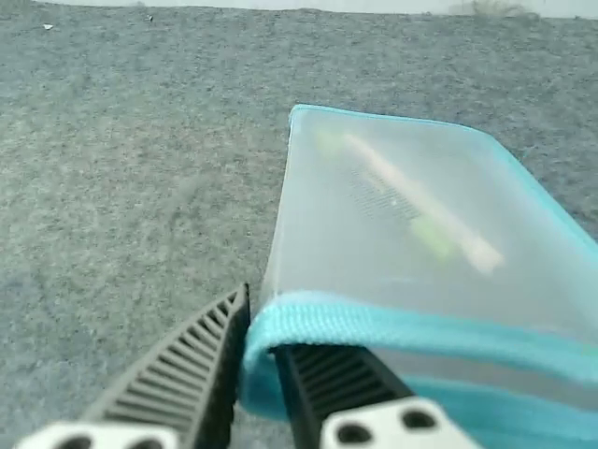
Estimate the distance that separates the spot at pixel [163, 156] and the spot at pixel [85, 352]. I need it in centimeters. 14.6cm
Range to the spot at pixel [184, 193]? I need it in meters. 0.283m
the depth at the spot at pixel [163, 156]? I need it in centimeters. 30.7cm
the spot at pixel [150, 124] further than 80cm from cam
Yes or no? no
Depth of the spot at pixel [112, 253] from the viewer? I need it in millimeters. 255mm
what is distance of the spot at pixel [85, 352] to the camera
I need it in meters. 0.217m
